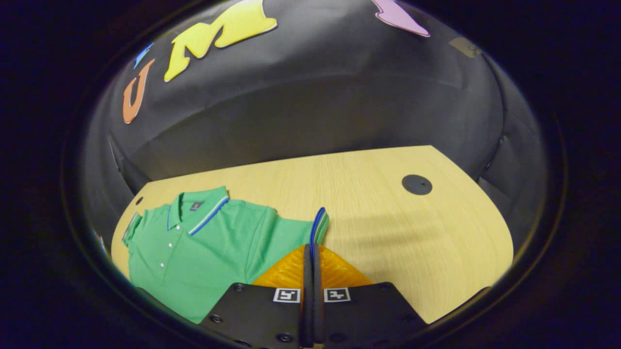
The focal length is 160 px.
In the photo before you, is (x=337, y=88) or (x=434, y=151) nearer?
(x=337, y=88)

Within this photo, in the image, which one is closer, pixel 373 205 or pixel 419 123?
pixel 373 205

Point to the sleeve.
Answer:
(318, 225)

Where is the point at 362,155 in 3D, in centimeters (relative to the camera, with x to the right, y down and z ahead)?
(11.5, -5.8, 32.8)

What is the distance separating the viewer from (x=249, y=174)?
330 mm

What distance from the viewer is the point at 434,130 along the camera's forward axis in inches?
11.55

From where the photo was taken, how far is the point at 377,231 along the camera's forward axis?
168 millimetres

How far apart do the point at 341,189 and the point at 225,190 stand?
0.222 meters

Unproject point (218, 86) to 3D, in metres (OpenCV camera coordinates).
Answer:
(-0.198, -0.225, 0.228)

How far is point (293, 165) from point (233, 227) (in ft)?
0.635

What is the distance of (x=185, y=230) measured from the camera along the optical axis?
19.1 centimetres

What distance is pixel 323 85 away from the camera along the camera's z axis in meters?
0.246

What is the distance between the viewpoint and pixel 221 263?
0.142m

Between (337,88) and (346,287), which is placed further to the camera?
(337,88)

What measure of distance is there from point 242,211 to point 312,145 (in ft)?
0.722

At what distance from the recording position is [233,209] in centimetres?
23.2

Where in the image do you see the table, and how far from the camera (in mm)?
(412,232), 152 mm

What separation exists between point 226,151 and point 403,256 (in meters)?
0.424

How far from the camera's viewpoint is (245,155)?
359mm
